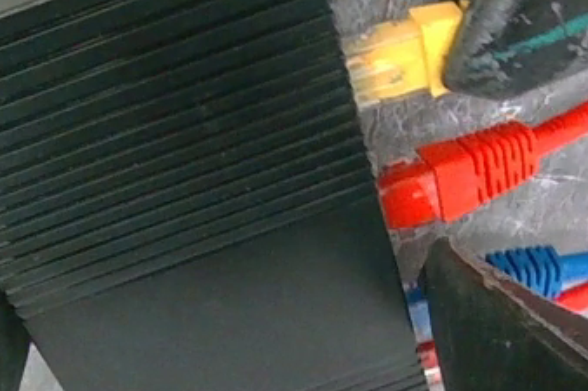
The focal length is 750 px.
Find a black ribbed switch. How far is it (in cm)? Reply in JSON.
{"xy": [113, 94], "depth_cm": 11.0}
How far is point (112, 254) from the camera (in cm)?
12.4
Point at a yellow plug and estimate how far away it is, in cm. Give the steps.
Position in the image: (395, 54)
Endpoints: (404, 19), (413, 91)
Size in the image = sqrt((413 - 404)^2 + (91 - 19)^2) = 73 px
True size: about 1.2 cm
Depth = focal length * true size / size in the image = 750 * 1.2 / 73 = 12.3 cm
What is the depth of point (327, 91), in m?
0.116
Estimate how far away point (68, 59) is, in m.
0.106
